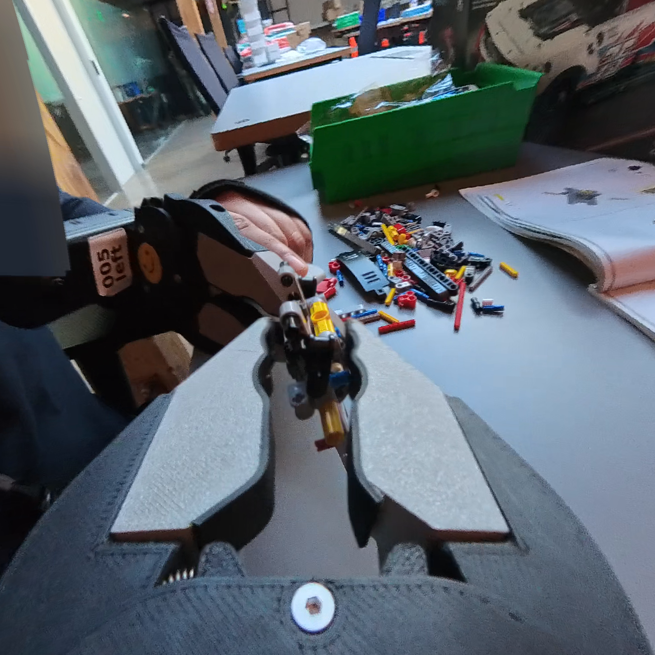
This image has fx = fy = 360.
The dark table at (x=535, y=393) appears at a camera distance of 9 in.
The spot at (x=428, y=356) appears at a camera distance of 11 in.
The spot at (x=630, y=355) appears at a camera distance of 10 in.
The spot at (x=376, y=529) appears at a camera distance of 3 in.
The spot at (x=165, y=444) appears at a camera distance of 3 in.
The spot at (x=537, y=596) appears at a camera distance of 2 in.
